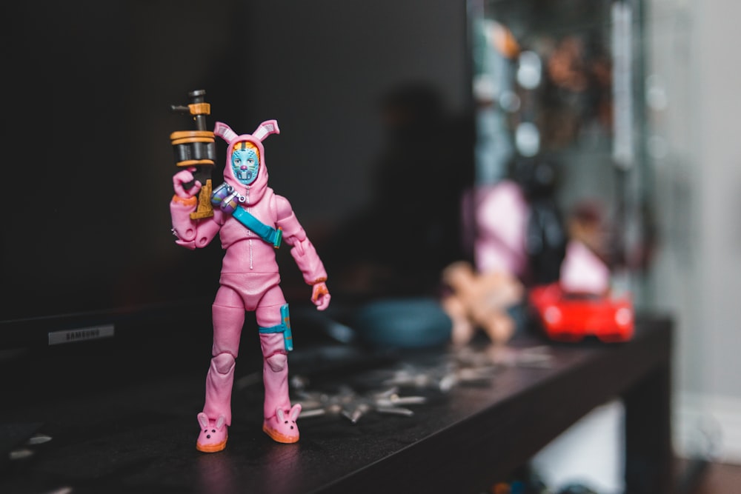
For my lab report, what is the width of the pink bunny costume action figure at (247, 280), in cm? 7.5 centimetres
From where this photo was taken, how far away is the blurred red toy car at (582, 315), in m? It's 0.796 metres away.
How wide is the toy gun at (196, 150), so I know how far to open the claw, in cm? 1.9 centimetres wide.
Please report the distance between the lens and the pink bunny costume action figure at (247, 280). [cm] Approximately 48.0 centimetres.
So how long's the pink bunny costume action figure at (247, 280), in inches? Approximately 5.9 inches.
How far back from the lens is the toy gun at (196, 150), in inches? Estimated at 18.1 inches.
